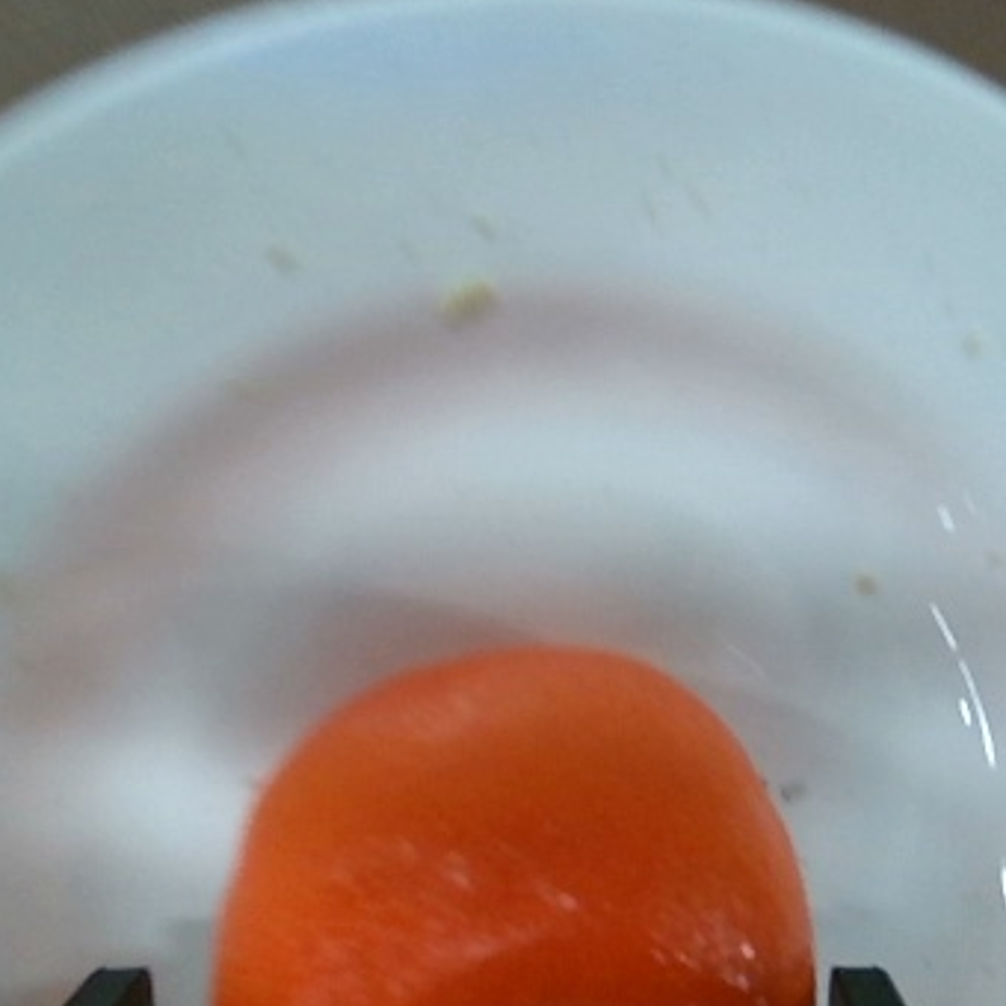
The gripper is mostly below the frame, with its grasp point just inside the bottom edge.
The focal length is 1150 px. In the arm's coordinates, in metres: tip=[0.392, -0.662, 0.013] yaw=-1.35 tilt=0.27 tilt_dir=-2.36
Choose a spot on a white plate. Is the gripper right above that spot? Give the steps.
White plate: pixel (498, 252)
Spot straight below the gripper: (493, 993)
Error right in the image ≈ 0.006 m
Error up in the image ≈ 0.102 m
Image right, in the arm's axes = (cos(yaw), sin(yaw)) = (cos(-1.35), sin(-1.35)) = (0.219, -0.976)
Image up, in the arm's axes = (-sin(yaw), cos(yaw)) = (0.976, 0.219)
Move = error right · image right + error up · image up = 0.006 · (0.219, -0.976) + 0.102 · (0.976, 0.219) = (0.101, 0.016) m
Goal = tip + move = (0.392, -0.662) + (0.101, 0.016) = (0.493, -0.646) m
Length of the move = √(0.101² + 0.016²) = 0.102 m
Lined up (within 0.02 m)? 0.102 ≥ 0.02, so no
